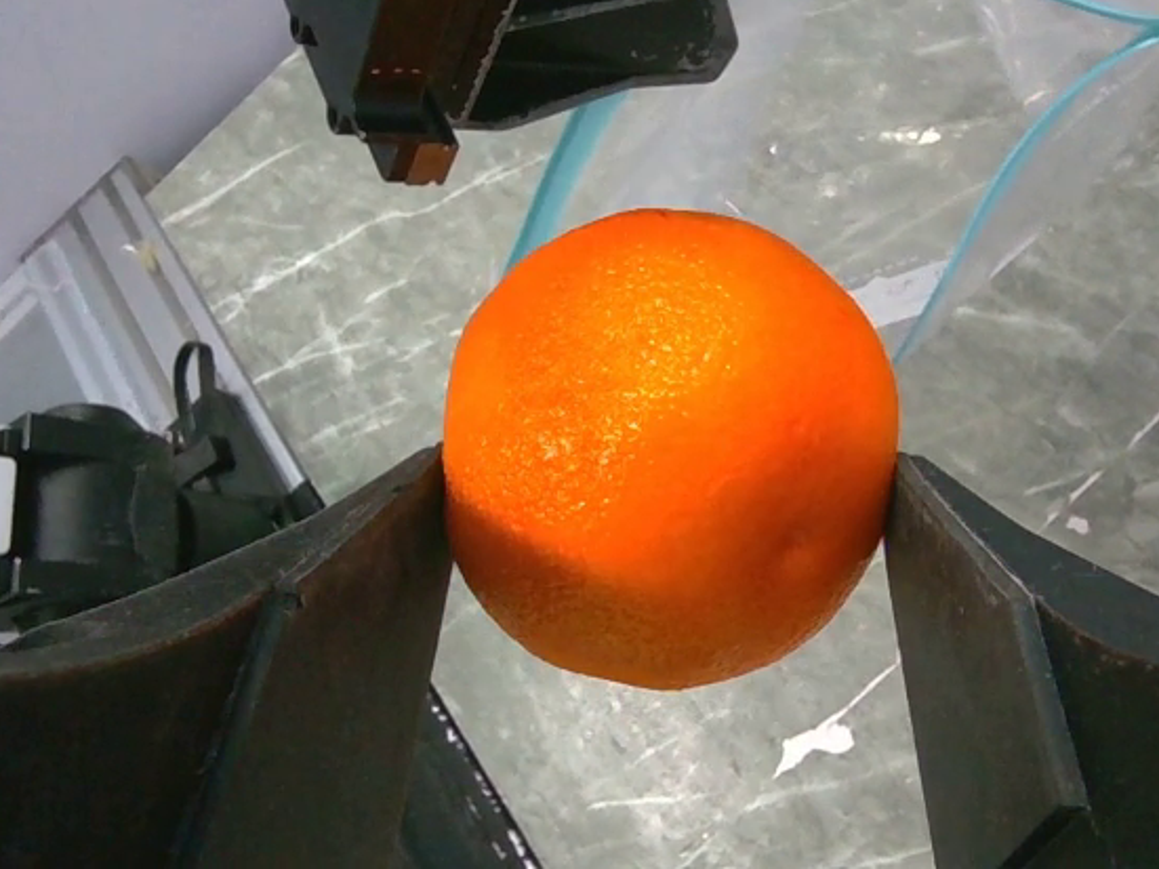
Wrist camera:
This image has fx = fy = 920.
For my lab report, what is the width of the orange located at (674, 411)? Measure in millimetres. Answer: 65 mm
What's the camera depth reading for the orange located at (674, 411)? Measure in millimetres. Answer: 120 mm
